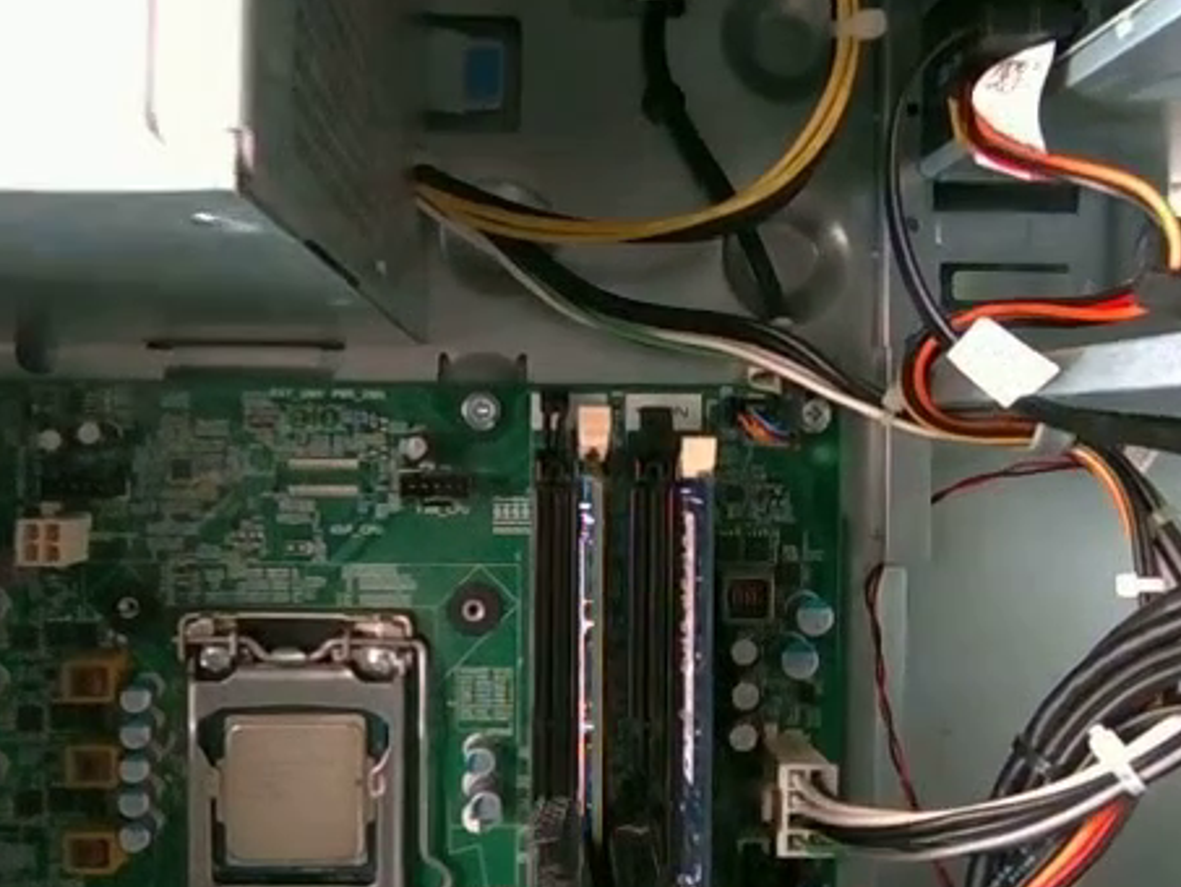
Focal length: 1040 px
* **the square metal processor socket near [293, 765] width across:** 3cm
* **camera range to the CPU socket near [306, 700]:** 22cm
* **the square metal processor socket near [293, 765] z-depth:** 22cm
